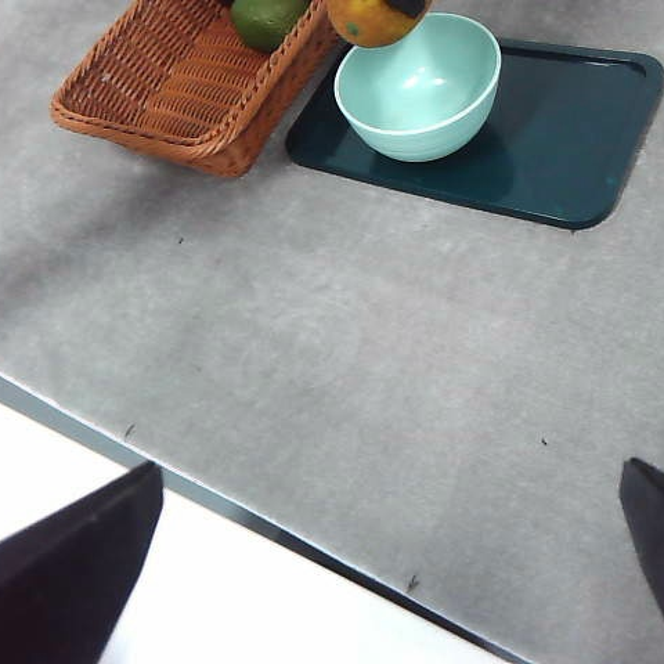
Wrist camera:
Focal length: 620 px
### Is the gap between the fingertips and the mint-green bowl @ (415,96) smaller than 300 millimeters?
no

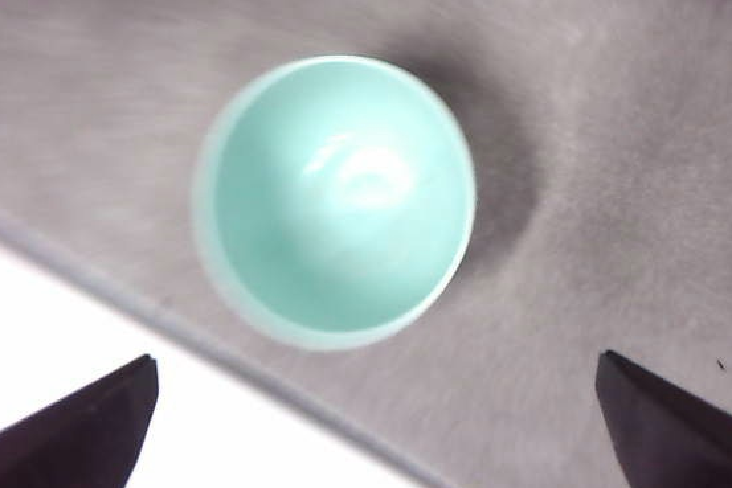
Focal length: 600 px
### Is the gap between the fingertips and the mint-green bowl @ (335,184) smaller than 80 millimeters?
no

